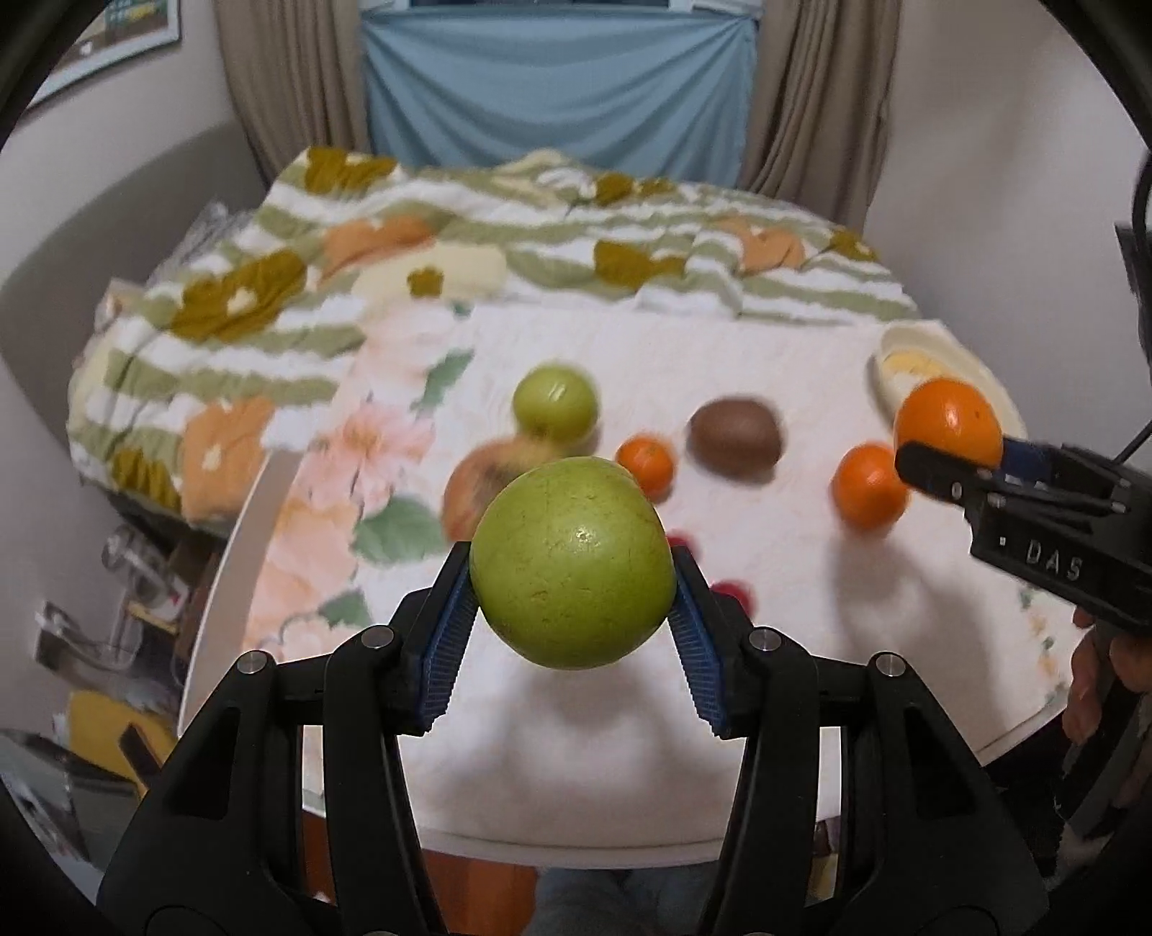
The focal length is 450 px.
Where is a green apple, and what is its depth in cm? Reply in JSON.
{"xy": [574, 579], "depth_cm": 8.3}
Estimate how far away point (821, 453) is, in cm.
28.9
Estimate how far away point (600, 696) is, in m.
0.191
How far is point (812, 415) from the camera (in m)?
0.313
